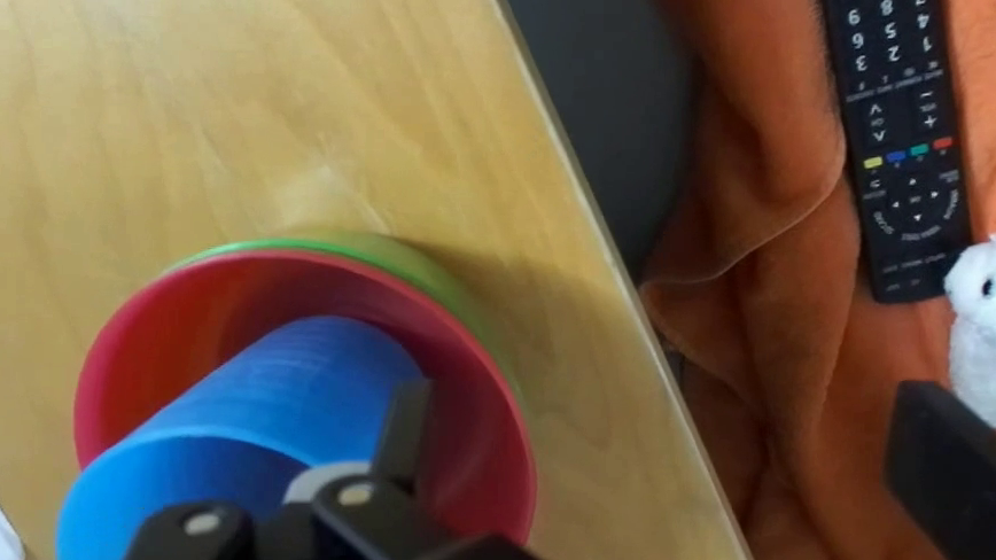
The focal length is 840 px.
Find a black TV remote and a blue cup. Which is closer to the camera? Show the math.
Black TV remote: at (899, 246), depth ≈ 41.1 cm
Blue cup: at (281, 415), depth ≈ 17.1 cm
Compare the depths: 17.1 < 41.1
Closer to the camera: blue cup
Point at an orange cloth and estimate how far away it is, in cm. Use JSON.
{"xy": [801, 352], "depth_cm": 43.2}
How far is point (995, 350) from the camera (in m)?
0.392
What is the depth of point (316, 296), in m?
0.240
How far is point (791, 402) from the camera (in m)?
0.450
